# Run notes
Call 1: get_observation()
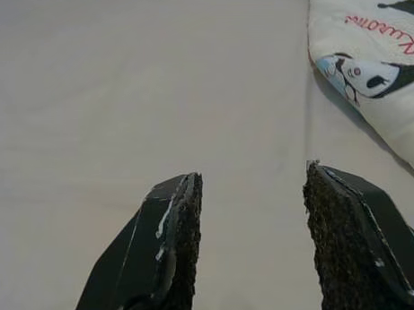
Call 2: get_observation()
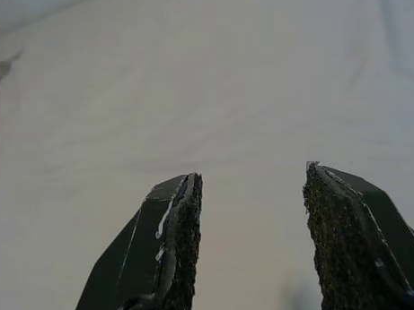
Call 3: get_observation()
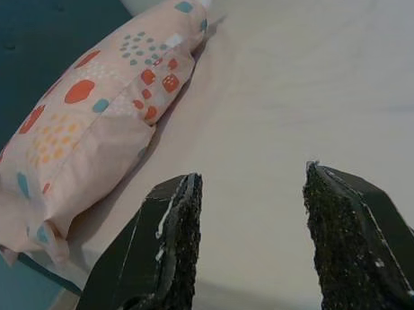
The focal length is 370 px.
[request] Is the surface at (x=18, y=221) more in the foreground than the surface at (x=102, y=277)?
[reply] no
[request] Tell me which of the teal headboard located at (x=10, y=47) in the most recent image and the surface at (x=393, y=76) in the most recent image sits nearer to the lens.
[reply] The surface at (x=393, y=76) in the most recent image is closer.
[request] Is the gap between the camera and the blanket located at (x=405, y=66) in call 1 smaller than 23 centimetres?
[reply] no
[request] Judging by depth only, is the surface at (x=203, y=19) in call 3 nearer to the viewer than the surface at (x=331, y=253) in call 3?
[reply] no
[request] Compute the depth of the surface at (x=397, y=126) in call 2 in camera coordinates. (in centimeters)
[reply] That's 28.6 centimetres.
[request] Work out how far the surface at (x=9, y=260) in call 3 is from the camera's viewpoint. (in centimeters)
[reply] Depth: 77.4 centimetres.
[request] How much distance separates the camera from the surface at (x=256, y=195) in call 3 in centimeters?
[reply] I'd say 45.2 centimetres.
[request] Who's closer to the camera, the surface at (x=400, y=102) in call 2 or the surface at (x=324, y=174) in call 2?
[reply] The surface at (x=324, y=174) in call 2 is nearer the lens.
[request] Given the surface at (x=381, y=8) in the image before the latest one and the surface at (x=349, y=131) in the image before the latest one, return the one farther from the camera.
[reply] Farther: the surface at (x=381, y=8) in the image before the latest one
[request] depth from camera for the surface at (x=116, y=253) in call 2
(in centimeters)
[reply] Estimated at 7.0 centimetres.
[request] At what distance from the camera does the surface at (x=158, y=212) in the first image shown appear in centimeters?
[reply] 7.7 centimetres or so.
